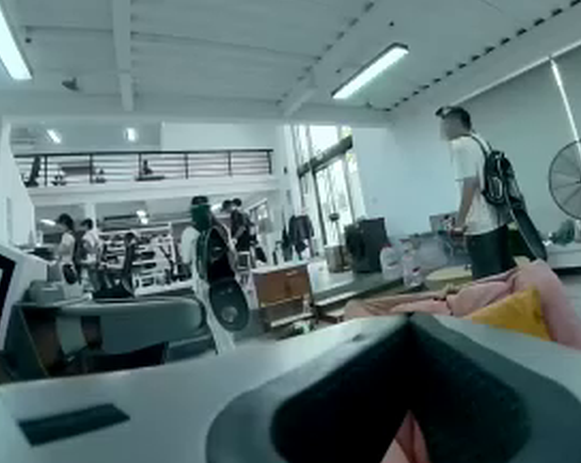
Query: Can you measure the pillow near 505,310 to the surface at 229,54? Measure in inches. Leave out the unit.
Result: 131
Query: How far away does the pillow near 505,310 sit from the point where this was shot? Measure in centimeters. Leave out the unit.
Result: 68
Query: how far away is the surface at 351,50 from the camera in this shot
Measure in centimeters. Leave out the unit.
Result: 288
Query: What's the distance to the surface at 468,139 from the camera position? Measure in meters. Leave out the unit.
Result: 1.96
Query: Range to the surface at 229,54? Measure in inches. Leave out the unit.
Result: 121
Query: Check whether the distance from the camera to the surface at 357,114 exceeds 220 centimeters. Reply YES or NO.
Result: YES.
